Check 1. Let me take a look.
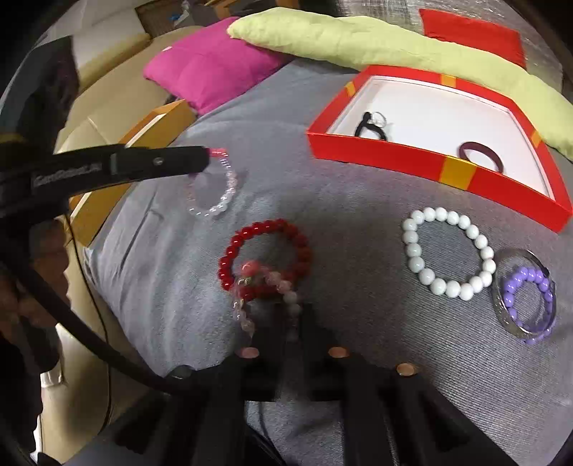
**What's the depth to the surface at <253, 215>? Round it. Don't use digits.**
seven inches

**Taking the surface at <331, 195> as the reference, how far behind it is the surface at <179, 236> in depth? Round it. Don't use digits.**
one inch

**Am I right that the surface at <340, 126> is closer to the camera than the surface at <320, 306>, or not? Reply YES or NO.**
NO

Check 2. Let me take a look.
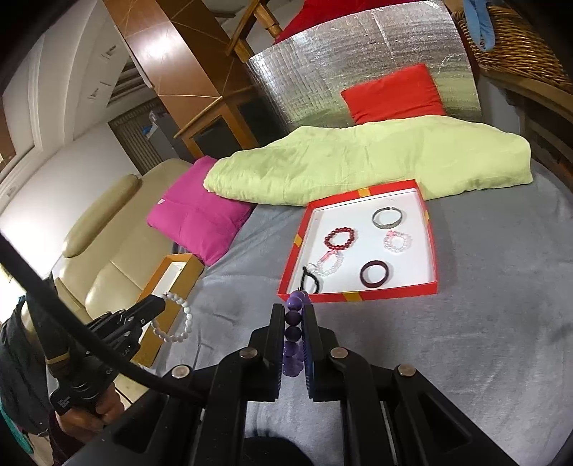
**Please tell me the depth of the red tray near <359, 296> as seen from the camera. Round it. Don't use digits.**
twelve inches

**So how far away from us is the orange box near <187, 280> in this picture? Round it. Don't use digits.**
twenty-three inches

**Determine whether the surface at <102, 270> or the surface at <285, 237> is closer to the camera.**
the surface at <285, 237>

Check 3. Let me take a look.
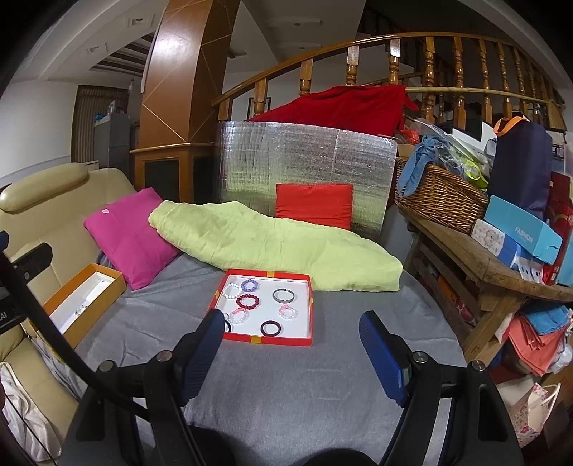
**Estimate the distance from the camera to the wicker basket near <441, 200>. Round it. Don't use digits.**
twenty-seven inches

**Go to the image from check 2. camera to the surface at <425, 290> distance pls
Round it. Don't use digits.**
ten inches

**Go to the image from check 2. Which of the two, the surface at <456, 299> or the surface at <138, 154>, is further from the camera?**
the surface at <138, 154>

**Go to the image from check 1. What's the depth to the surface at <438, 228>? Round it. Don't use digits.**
five inches

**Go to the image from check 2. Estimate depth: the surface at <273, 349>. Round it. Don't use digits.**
three inches

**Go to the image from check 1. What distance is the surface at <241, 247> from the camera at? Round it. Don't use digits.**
six inches

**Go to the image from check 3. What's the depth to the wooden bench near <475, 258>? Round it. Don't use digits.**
eighteen inches

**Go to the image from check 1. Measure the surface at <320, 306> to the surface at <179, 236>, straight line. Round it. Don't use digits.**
six inches

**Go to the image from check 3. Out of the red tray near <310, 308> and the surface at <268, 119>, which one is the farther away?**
the surface at <268, 119>

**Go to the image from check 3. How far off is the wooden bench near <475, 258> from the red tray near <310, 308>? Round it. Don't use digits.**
twenty inches

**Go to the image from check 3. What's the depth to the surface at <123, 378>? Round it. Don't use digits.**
two inches

